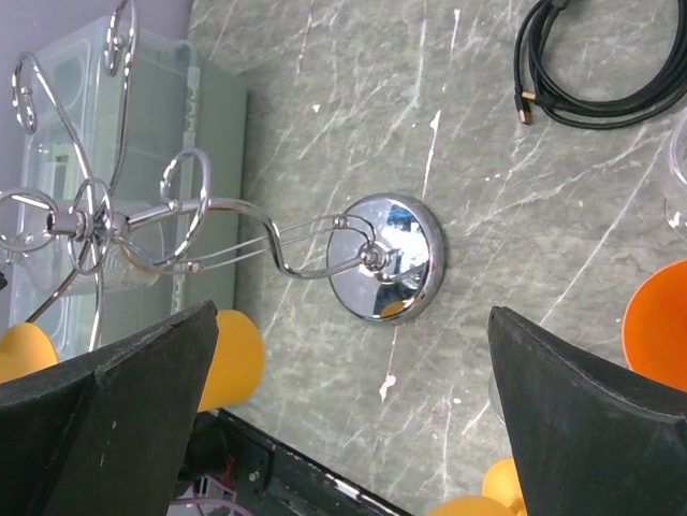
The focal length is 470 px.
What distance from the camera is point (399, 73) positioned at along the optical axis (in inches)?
21.21

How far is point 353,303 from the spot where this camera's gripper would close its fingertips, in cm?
38.0

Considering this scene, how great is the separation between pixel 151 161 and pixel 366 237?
270 millimetres

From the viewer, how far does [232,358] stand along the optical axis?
0.374m

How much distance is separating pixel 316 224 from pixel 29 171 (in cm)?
36.8

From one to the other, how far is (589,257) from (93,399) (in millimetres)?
417

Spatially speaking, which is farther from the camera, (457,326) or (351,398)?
(351,398)

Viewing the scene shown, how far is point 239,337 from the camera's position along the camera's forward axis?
0.383m

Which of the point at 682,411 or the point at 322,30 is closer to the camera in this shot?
the point at 682,411

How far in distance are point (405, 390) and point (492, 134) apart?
286mm

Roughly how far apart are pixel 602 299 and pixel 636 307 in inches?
6.37

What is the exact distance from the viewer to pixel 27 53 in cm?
62.8

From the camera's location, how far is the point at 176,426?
122 millimetres

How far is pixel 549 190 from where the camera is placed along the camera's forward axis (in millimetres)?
431

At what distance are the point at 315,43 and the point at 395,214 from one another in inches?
11.11

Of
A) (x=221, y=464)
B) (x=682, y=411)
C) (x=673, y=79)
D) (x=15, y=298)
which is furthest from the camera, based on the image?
(x=221, y=464)

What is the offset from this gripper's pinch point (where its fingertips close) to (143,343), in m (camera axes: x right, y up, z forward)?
(-0.047, -0.001, -0.042)

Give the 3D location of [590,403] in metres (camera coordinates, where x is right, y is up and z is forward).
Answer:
(0.043, -0.025, 0.078)

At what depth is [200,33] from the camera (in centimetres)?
77.7

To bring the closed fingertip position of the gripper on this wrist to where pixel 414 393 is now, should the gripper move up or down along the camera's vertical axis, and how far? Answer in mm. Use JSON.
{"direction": "down", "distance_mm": 128}

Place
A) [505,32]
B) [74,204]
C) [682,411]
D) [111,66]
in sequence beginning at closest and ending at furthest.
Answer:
[682,411], [74,204], [505,32], [111,66]

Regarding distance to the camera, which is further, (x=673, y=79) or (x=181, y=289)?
(x=181, y=289)

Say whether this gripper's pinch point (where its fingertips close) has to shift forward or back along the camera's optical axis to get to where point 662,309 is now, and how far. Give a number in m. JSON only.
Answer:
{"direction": "forward", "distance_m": 0.122}

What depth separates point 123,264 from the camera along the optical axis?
307mm

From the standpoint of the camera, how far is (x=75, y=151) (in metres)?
0.531

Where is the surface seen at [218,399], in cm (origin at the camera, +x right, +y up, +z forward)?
(-9.9, -11.2, 37.5)

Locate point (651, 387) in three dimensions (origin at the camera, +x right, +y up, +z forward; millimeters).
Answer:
(55, -23, 81)
